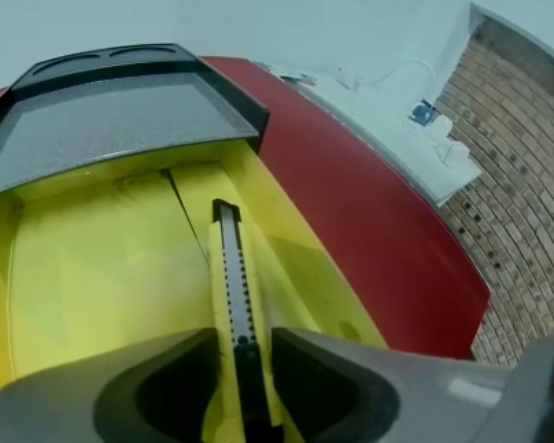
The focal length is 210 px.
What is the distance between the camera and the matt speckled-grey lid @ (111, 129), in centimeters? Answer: Depth: 11.6 centimeters.
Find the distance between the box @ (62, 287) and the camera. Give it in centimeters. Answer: It's about 8.7 centimeters away.
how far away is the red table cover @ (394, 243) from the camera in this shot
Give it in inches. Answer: The depth is 8.7 inches.
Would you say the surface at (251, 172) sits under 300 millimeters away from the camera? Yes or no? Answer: yes
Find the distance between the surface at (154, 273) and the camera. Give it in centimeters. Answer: About 11.7 centimeters from the camera.
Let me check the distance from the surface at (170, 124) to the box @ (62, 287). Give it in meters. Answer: Around 0.140 meters.
